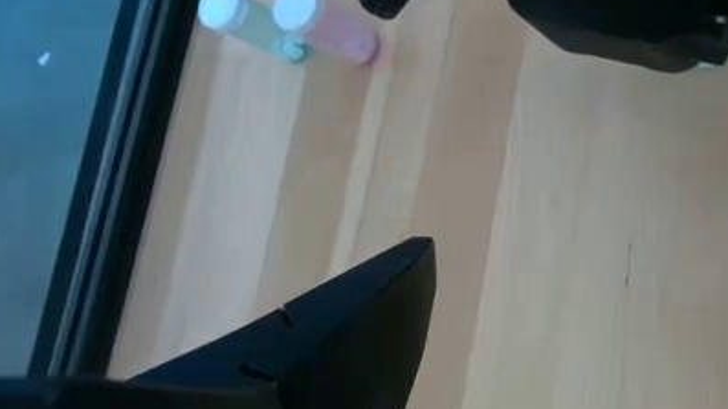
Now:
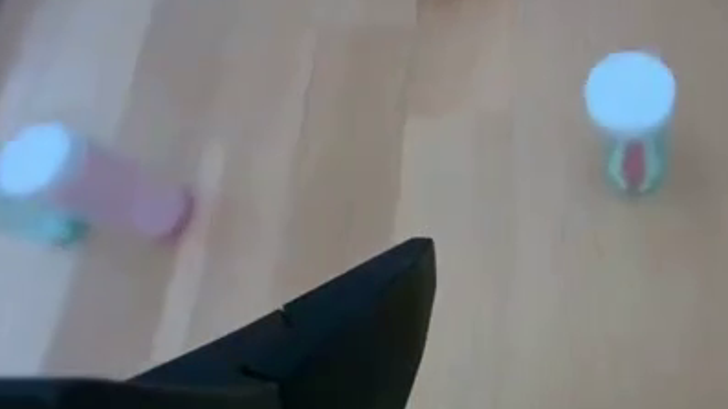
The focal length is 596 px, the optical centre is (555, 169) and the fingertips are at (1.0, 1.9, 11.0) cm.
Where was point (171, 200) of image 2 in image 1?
[366, 39]
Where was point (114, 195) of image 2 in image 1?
[331, 31]
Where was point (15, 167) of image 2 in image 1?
[283, 10]
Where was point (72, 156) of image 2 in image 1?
[317, 12]
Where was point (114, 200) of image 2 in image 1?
[331, 34]
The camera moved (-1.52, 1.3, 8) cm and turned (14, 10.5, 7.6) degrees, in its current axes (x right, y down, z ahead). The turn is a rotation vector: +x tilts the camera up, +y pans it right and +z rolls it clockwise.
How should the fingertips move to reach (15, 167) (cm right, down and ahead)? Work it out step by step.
In image 1: (283, 10)
Lens distortion: small
Corrected for the turn = (283, 10) rotated by (-14, -10.5, -7.6) degrees = (137, 198)
Parallax in x = 137 - 15 = 122 px
Pixels from centre = 137 - 555 = -418 px
Depth = (focal length * move right - pixels from centre * move ahead) / parallax = (596 * (-1.52) - (-418) * 8) / 122 = (-905.92 - (-3344)) / 122 = 2438.08 / 122 = 20.0 cm
Right of the camera ~ -18.4 cm
Down from the camera ~ -0.1 cm
Offset = (right, down, depth) - fingertips = (-18.4, -0.1, 20.0) - (1.0, 1.9, 11.0) = (-19.4, -2.0, 9.0) cm
Between the fingers? no
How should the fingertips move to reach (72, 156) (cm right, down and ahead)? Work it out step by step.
In image 1: (317, 12)
Lens distortion: small
Corrected for the turn = (317, 12) rotated by (-14, -10.5, -7.6) degrees = (177, 196)
Parallax in x = 177 - 72 = 105 px
Pixels from centre = 177 - 555 = -378 px
Depth = (focal length * move right - pixels from centre * move ahead) / parallax = (596 * (-1.52) - (-378) * 8) / 105 = (-905.92 - (-3024)) / 105 = 2118.08 / 105 = 20.2 cm
Right of the camera ~ -16.6 cm
Down from the camera ~ -0.4 cm
Offset = (right, down, depth) - fingertips = (-16.6, -0.4, 20.2) - (1.0, 1.9, 11.0) = (-17.6, -2.3, 9.2) cm
Between the fingers? no
